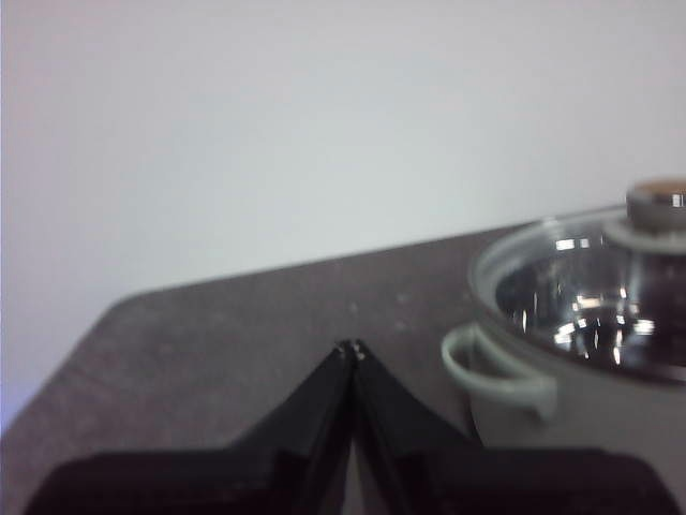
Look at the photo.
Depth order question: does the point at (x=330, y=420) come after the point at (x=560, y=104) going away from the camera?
Nope.
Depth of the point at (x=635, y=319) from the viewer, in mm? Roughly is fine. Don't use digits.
Three hundred seventy-three millimetres.
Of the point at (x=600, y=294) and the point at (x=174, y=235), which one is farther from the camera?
The point at (x=174, y=235).
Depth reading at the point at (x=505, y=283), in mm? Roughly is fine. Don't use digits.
Three hundred sixty-five millimetres.
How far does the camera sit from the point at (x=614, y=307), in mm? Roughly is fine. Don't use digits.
Three hundred ninety-three millimetres.
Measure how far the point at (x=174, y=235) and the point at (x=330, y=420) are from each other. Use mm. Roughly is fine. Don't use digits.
Seven hundred fifty-four millimetres.
